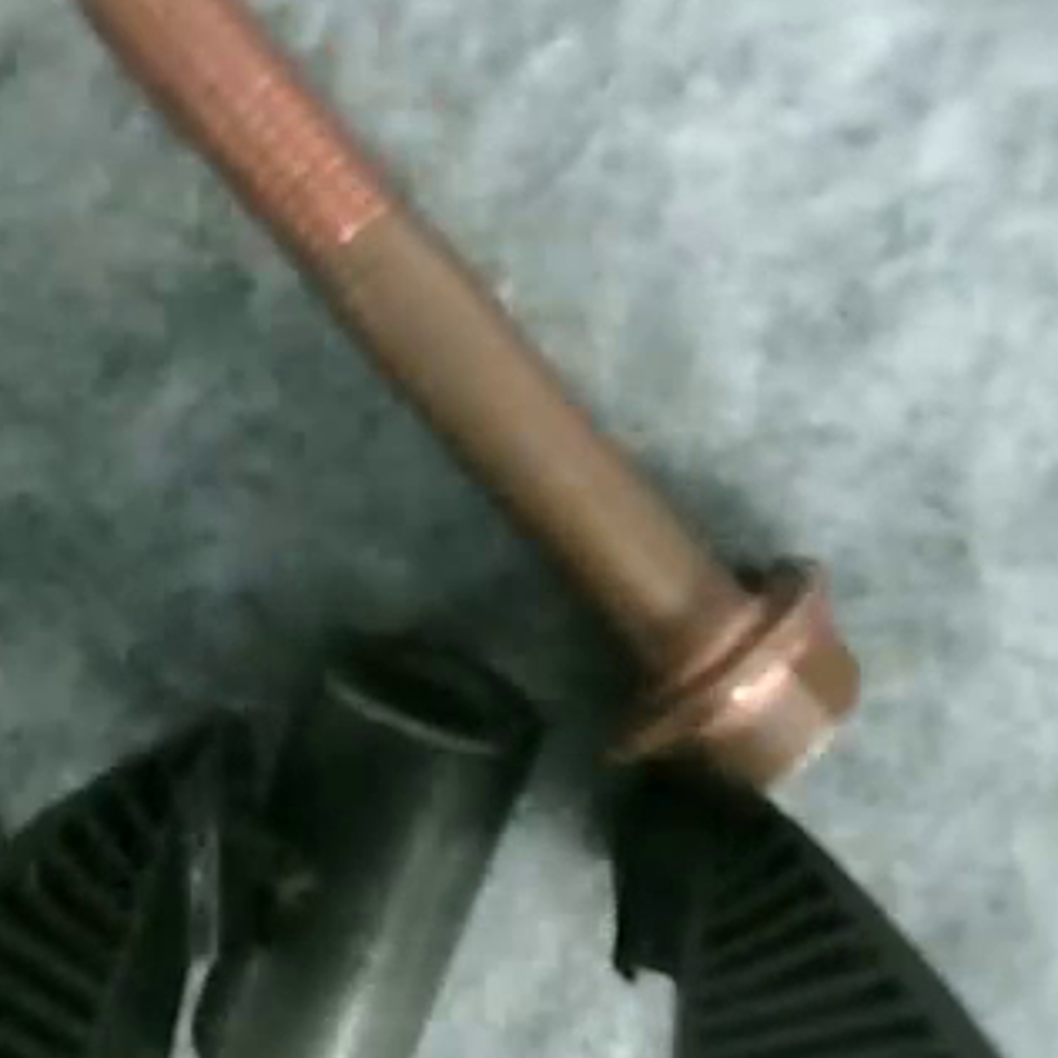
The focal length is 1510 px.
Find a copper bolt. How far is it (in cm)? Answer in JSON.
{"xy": [426, 336], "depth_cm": 12.0}
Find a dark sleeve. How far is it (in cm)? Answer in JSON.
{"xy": [376, 872], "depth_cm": 11.4}
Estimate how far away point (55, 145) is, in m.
0.127
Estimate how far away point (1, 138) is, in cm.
12.7
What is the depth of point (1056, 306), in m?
0.121
